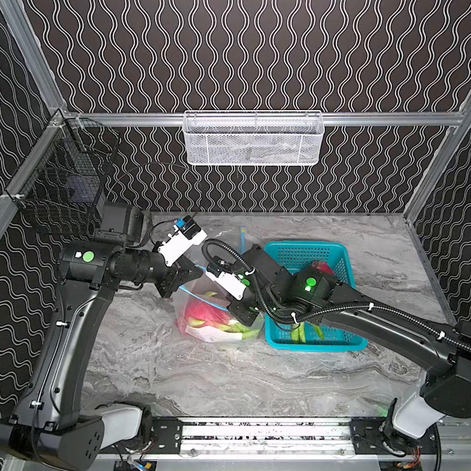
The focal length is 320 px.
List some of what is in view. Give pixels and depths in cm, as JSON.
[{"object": "aluminium base rail", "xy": [227, 438], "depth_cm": 77.1}]
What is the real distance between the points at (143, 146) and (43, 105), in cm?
29.1
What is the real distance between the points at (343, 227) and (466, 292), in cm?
43.7
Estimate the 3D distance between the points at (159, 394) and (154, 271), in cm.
43.9
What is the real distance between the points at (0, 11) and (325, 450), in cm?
126.7
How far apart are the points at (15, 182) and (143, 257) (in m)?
0.445
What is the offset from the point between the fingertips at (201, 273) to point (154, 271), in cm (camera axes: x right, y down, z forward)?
-6.9, -1.2, -10.6
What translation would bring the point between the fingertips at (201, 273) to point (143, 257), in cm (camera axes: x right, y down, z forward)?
-8.5, -3.7, -11.6
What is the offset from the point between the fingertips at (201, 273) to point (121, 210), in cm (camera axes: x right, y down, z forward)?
-10.6, -11.2, -16.2
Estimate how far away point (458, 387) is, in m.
0.408
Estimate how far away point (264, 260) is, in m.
0.525
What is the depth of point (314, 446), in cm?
75.0
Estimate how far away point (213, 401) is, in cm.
81.6
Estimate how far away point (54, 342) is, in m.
0.402
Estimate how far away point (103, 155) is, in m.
1.078
